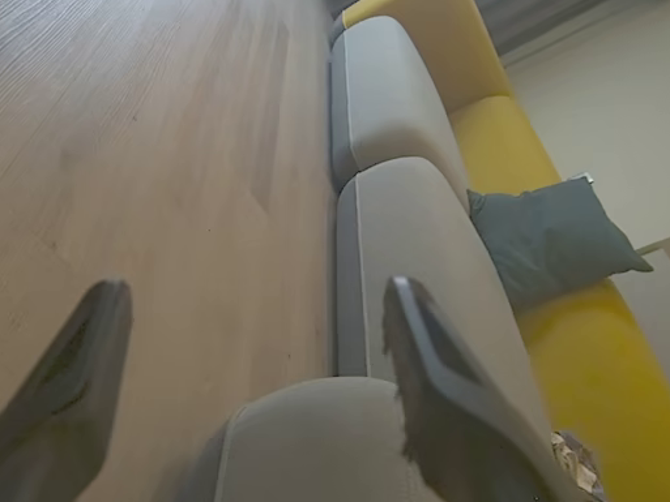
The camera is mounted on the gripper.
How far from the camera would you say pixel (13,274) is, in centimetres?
72.7
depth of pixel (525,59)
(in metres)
3.859
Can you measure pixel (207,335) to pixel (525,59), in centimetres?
334.6
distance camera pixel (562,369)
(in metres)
1.815
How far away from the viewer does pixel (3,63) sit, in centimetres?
84.9
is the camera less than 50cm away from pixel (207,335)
No.
